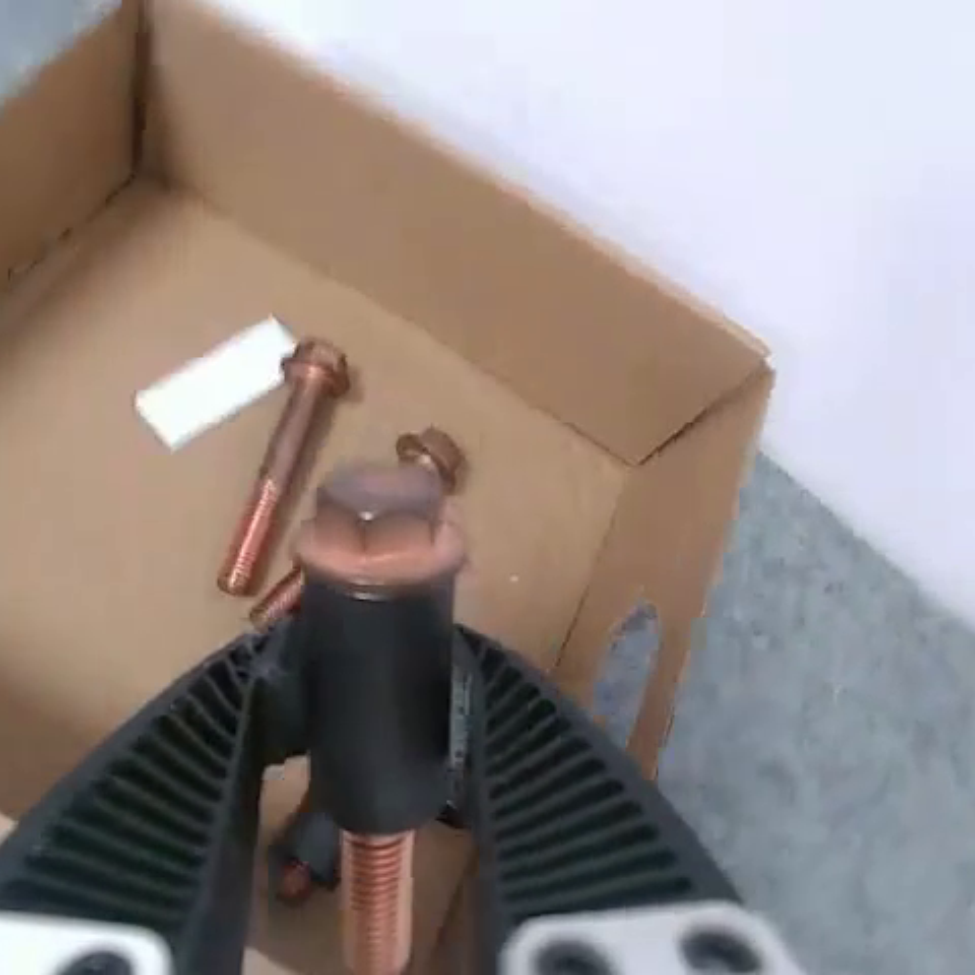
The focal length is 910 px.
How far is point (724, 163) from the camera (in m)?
0.264
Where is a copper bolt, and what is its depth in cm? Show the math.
Pixel: (313, 370)
Edge pixels: (217, 578), (330, 344)
Span in pixels = √((330 - 217)² + (578 - 344)²) = 260 px
True span ≈ 7.2 cm
Distance from the camera = focal length × true span / span in pixels = 910 × 7.2 / 260 = 25.2 cm
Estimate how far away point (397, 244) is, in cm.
26.3
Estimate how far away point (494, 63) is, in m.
0.281
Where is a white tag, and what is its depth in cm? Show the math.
Pixel: (232, 374)
Edge pixels: (203, 355), (236, 408)
Span in pixels = √((236 - 203)² + (408 - 355)²) = 62 px
True span ≈ 1.8 cm
Distance from the camera = focal length × true span / span in pixels = 910 × 1.8 / 62 = 26.4 cm
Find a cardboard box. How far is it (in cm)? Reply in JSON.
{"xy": [179, 187], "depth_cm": 27.8}
